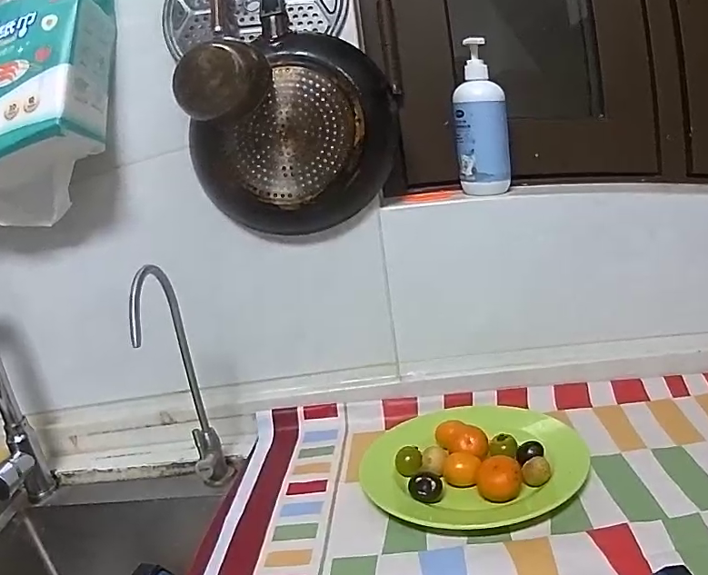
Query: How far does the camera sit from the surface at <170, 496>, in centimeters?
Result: 58.3
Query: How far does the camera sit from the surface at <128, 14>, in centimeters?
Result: 58.4
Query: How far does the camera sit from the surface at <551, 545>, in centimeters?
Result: 37.9
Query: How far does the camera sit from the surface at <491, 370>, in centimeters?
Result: 64.5
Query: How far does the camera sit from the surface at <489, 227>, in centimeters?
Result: 61.8
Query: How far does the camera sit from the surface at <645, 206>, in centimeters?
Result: 59.6
